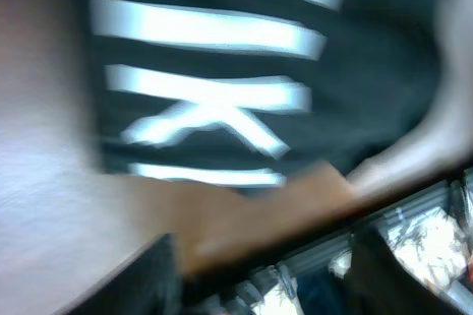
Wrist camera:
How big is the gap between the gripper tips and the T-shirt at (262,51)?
14.7 cm
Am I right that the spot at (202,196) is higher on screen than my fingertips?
yes
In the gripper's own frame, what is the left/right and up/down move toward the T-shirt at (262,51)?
left 0.1 cm and up 2.5 cm
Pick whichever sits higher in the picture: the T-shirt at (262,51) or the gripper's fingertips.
the T-shirt at (262,51)
